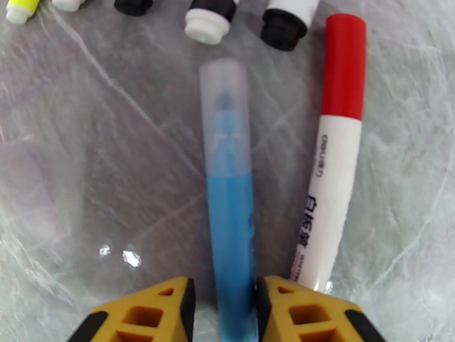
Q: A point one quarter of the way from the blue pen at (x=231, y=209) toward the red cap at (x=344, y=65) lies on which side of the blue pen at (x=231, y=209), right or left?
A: Right.
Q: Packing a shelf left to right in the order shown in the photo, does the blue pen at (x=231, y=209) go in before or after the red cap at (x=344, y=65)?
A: Before.
